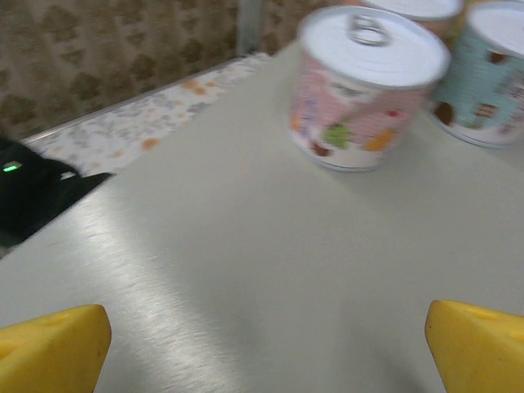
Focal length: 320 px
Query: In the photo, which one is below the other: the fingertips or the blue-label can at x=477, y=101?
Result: the fingertips
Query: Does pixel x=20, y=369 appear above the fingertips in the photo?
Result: no
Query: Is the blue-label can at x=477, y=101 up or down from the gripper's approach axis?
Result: up
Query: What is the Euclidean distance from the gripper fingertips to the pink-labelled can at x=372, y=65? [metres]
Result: 0.127
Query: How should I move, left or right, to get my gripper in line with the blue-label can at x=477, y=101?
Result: right
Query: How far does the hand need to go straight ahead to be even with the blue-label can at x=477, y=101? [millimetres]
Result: 137
